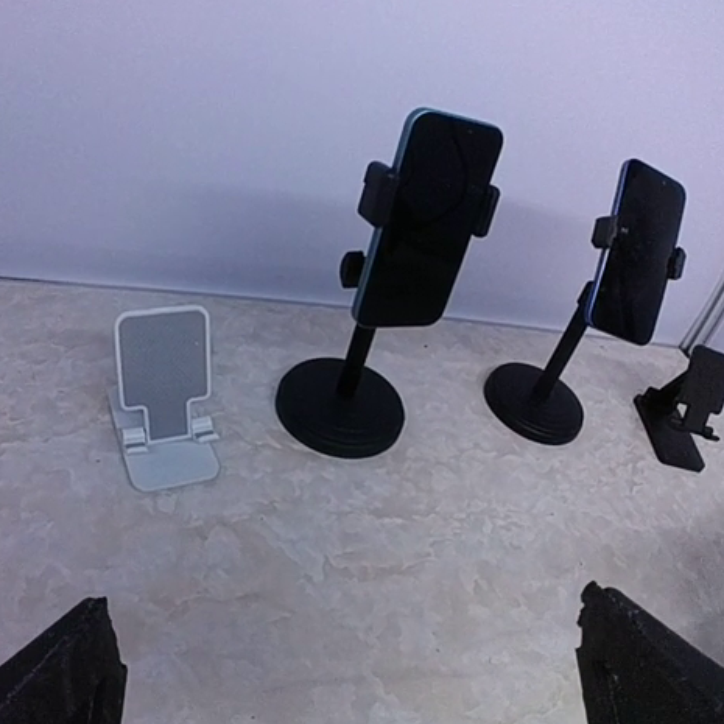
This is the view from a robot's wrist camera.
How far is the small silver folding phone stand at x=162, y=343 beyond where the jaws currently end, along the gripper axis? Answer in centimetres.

Estimated 25.6 cm.

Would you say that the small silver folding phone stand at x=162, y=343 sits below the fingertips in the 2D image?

No.

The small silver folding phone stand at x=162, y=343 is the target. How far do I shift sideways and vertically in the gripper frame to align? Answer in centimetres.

It's 11.8 cm to the left and 5.7 cm down in the gripper's frame.

